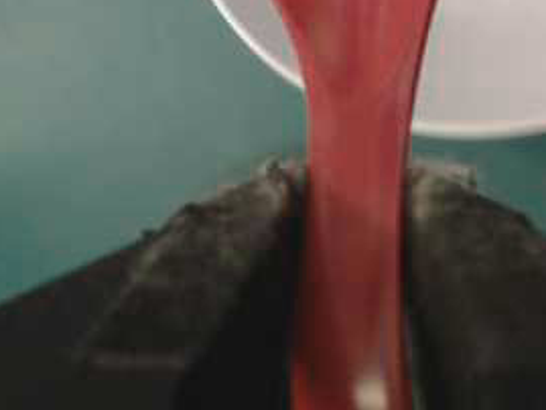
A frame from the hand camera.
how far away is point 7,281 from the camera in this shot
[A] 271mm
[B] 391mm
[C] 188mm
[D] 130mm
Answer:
B
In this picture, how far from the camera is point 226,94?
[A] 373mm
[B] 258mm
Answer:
A
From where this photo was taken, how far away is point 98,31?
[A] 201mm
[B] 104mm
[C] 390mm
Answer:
C
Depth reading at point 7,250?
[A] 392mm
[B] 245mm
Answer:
A
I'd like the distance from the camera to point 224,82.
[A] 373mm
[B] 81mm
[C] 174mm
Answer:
A
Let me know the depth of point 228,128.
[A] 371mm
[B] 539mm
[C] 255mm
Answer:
A
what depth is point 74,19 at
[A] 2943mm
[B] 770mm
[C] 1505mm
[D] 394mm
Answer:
D
